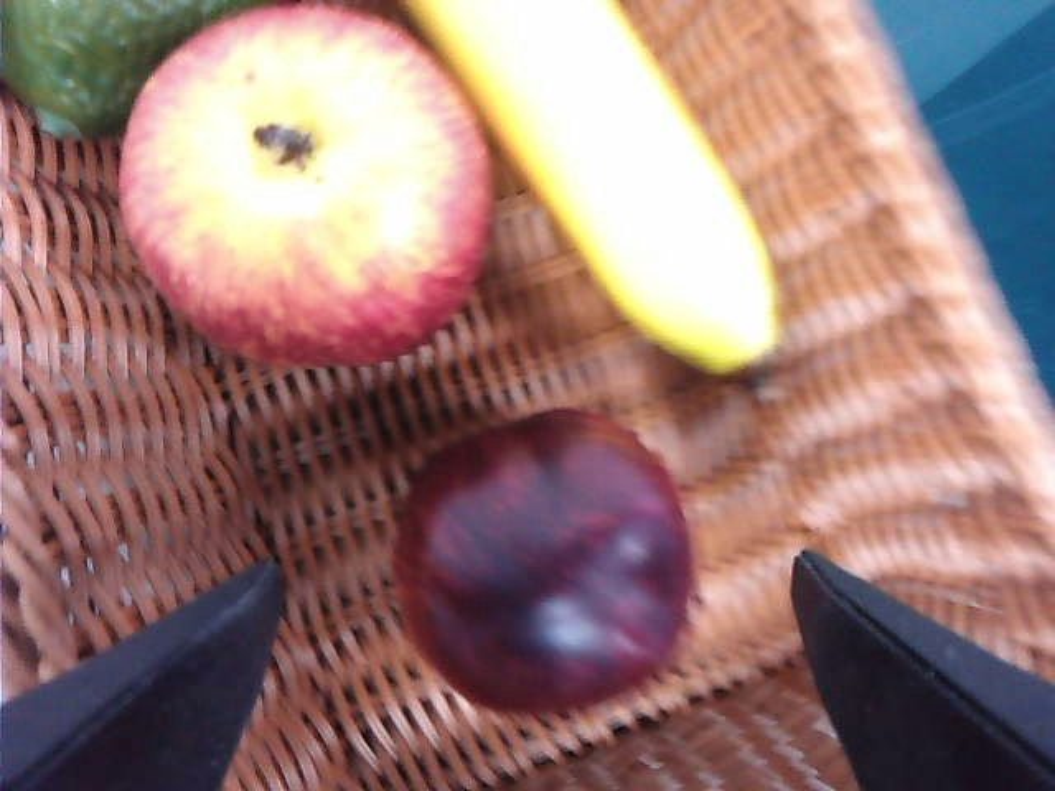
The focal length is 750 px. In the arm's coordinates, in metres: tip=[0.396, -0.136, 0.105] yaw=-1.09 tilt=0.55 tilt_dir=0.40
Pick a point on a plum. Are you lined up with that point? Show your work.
Plum: at (544, 559)
Where the gripper would land: (545, 575)
Offset right in the picture ≈ 0.001 m
Offset up in the picture ≈ 0.003 m
Picture right, in the arm's axes = (cos(yaw), sin(yaw)) = (cos(-1.09), sin(-1.09)) = (0.462, -0.887)
Picture up, in the arm's axes = (-sin(yaw), cos(yaw)) = (0.887, 0.462)
Move = offset right × picture right + offset up × picture up = 0.001 × (0.462, -0.887) + 0.003 × (0.887, 0.462) = (0.003, 0.000) m
New position = tip + move = (0.396, -0.136) + (0.003, 0.000) = (0.399, -0.136) m
Length of the move = √(0.003² + 0.000²) = 0.003 m
Lined up (within 0.02 m)? 0.003 < 0.02, so yes
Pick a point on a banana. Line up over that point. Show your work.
Banana: at (602, 165)
Where the gripper would land: (545, 575)
Offset right in the picture ≈ 0.014 m
Offset up in the picture ≈ 0.084 m
Picture right, in the arm's axes = (cos(yaw), sin(yaw)) = (cos(-1.09), sin(-1.09)) = (0.462, -0.887)
Picture up, in the arm's axes = (-sin(yaw), cos(yaw)) = (0.887, 0.462)
Move = offset right × picture right + offset up × picture up = 0.014 × (0.462, -0.887) + 0.084 × (0.887, 0.462) = (0.081, 0.026) m
New position = tip + move = (0.396, -0.136) + (0.081, 0.026) = (0.477, -0.110) m
Length of the move = √(0.081² + 0.026²) = 0.085 m
Already lined up (within 0.02 m)? 0.085 ≥ 0.02, so no
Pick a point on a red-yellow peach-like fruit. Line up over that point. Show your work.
Red-yellow peach-like fruit: at (305, 180)
Where the gripper would land: (545, 575)
Offset right in the picture ≈ -0.040 m
Offset up in the picture ≈ 0.067 m
Picture right, in the arm's axes = (cos(yaw), sin(yaw)) = (cos(-1.09), sin(-1.09)) = (0.462, -0.887)
Picture up, in the arm's axes = (-sin(yaw), cos(yaw)) = (0.887, 0.462)
Move = offset right × picture right + offset up × picture up = -0.040 × (0.462, -0.887) + 0.067 × (0.887, 0.462) = (0.041, 0.066) m
New position = tip + move = (0.396, -0.136) + (0.041, 0.066) = (0.437, -0.070) m
Length of the move = √(0.041² + 0.066²) = 0.078 m
Already lined up (within 0.02 m)? 0.078 ≥ 0.02, so no
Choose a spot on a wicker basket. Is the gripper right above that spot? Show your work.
Wicker basket: at (858, 414)
Where the gripper would land: (545, 575)
Offset right in the picture ≈ 0.074 m
Offset up in the picture ≈ 0.034 m
Picture right, in the arm's axes = (cos(yaw), sin(yaw)) = (cos(-1.09), sin(-1.09)) = (0.462, -0.887)
Picture up, in the arm's axes = (-sin(yaw), cos(yaw)) = (0.887, 0.462)
Move = offset right × picture right + offset up × picture up = 0.074 × (0.462, -0.887) + 0.034 × (0.887, 0.462) = (0.064, -0.050) m
New position = tip + move = (0.396, -0.136) + (0.064, -0.050) = (0.460, -0.186) m
Length of the move = √(0.064² + (-0.050)²) = 0.081 m
Lined up (within 0.02 m)? 0.081 ≥ 0.02, so no
